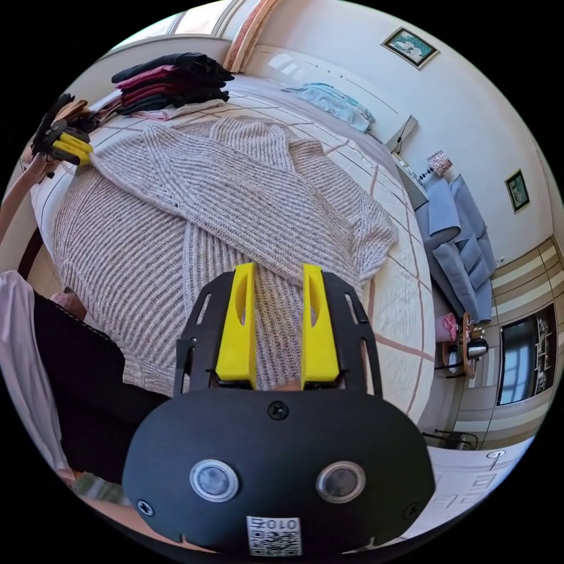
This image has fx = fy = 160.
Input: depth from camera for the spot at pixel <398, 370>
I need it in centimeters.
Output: 22 cm
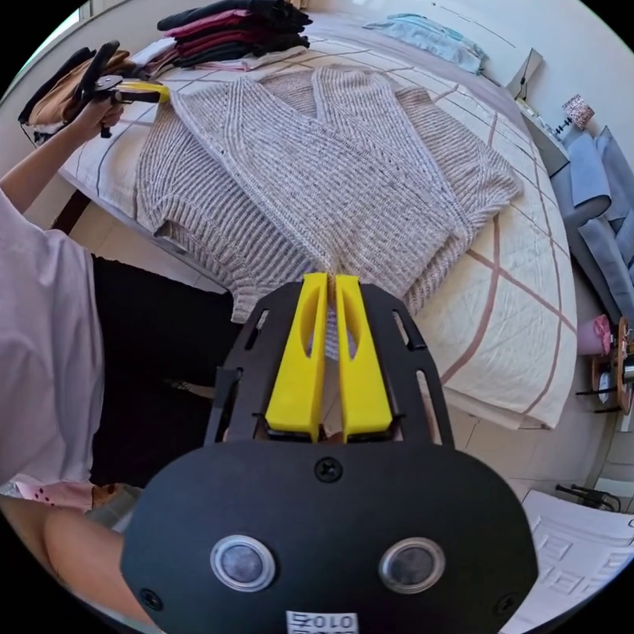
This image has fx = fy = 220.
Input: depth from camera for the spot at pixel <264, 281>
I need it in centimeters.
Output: 26 cm
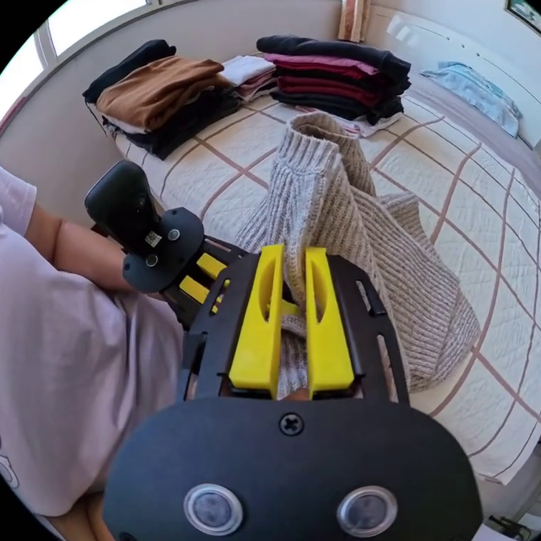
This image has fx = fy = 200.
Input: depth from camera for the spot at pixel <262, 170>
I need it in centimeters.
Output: 38 cm
